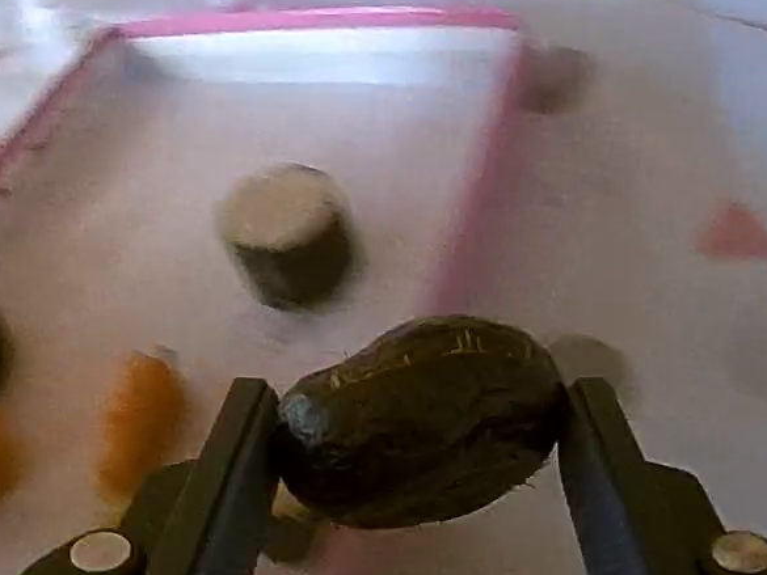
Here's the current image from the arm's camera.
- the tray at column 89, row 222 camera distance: 28cm.
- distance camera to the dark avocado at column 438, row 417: 11cm.
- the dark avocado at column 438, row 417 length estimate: 4cm.
